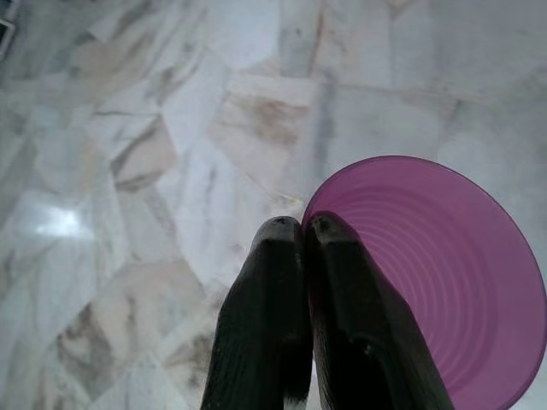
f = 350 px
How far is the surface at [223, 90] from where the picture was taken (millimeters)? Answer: 1095 mm
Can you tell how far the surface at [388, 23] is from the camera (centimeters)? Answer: 85.4 cm
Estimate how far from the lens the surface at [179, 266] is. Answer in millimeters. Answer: 1032 mm
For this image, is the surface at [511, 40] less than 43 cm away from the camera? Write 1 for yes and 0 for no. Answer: 0
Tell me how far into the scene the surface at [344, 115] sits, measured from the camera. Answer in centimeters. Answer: 86.3 cm
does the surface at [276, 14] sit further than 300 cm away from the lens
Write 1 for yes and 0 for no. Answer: 0
